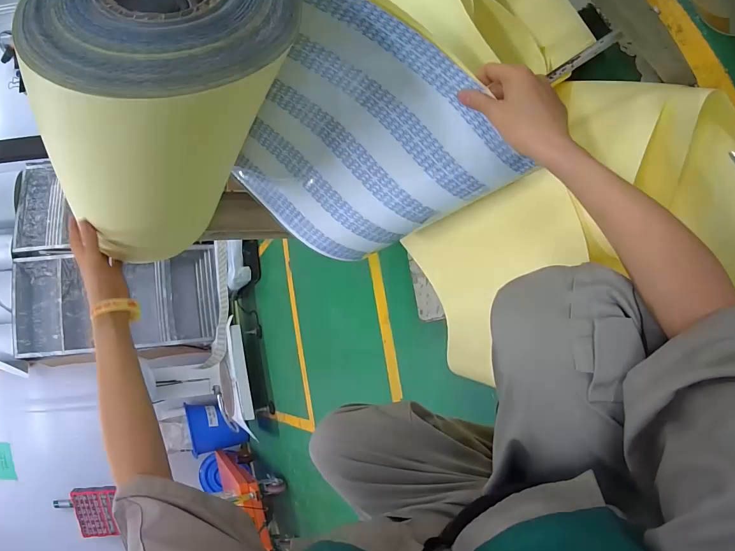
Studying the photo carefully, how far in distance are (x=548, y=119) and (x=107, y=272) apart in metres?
0.48

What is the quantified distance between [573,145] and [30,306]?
9.928 ft

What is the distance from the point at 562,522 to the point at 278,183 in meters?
0.50

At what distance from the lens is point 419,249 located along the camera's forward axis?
651 mm

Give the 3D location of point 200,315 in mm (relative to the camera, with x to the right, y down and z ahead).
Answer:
(-1231, 289, 2711)

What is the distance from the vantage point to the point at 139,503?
26.0 cm

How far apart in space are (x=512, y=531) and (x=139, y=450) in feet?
1.11

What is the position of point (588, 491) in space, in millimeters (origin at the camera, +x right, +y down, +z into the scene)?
(145, 138, 196)

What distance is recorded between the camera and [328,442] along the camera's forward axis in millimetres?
445

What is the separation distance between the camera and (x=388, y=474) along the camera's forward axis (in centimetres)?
41.6

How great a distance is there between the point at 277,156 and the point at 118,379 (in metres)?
0.34

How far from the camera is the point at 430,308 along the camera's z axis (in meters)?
0.78

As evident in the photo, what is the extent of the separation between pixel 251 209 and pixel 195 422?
7.648 feet

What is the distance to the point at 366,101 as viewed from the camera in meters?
0.39

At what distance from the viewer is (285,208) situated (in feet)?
1.79

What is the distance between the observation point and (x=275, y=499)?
2007 millimetres

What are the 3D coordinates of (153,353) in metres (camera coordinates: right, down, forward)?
(-1.438, 0.519, 2.330)

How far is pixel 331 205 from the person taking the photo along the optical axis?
50.3 centimetres
